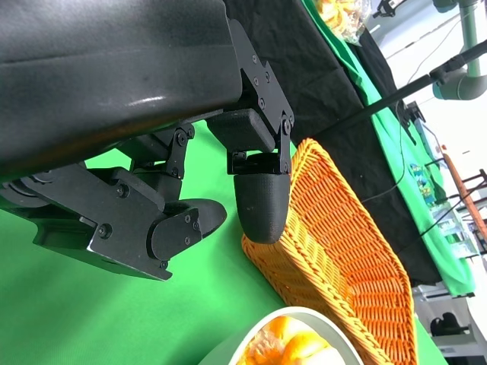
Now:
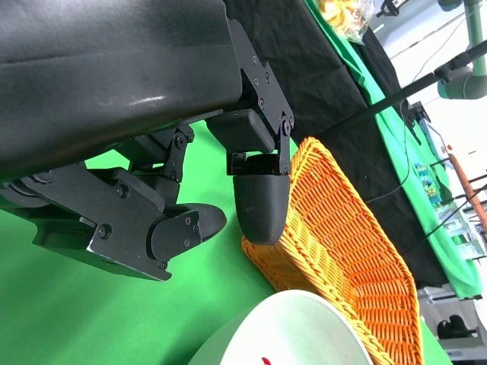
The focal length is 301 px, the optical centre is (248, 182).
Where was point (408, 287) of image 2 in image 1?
[403, 285]
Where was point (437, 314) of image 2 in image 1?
[430, 311]
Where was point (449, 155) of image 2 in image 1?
[443, 155]
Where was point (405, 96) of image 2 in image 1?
[401, 97]
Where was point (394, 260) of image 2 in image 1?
[390, 259]
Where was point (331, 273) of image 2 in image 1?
[328, 271]
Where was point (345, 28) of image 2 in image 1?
[342, 29]
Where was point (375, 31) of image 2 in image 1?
[371, 32]
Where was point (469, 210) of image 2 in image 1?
[462, 209]
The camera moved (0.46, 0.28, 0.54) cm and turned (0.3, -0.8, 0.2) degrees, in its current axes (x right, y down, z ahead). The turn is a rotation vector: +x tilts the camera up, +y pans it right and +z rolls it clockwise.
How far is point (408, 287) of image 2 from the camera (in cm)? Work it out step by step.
In image 1: (403, 285)
Lens distortion: small
With the camera's turn undone = (403, 285) rotated by (-0.3, 0.8, -0.2) degrees = (409, 287)
Disparity in x = 409 − 408 = 1 px, too small to triangulate
Depth ≈ 43.5 cm
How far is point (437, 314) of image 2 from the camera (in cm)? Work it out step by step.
In image 1: (430, 311)
Lens distortion: small
With the camera's turn undone = (430, 311) rotated by (-0.3, 0.8, -0.2) degrees = (437, 313)
Disparity in y = 313 − 314 = -1 px, too small to triangulate
Depth ≈ 179.8 cm
